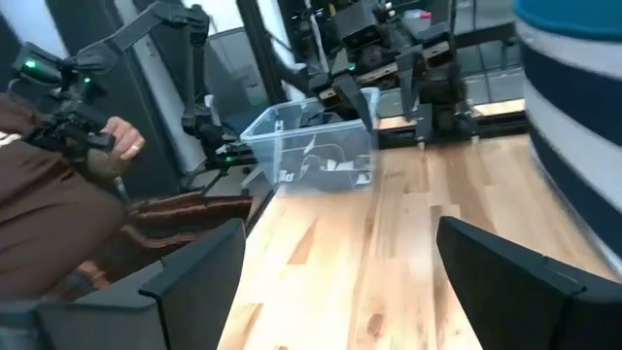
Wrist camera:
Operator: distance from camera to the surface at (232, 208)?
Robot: Approximately 28.0 in.
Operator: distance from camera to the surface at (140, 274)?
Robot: Approximately 2.6 in.
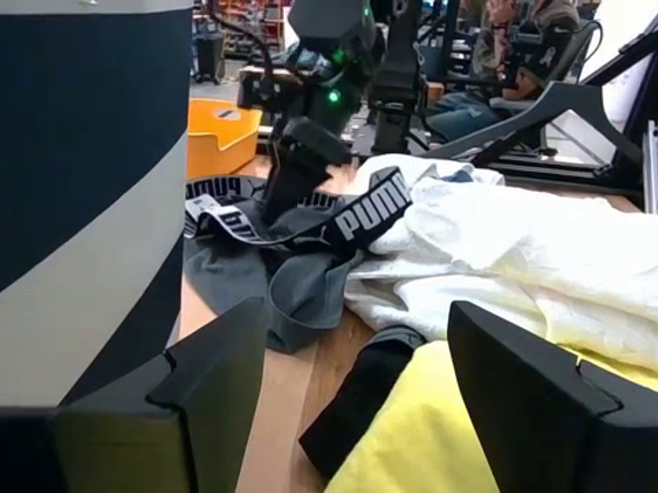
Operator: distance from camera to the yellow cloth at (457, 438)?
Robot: Approximately 7.9 in.
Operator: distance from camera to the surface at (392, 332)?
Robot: Approximately 12.0 in.
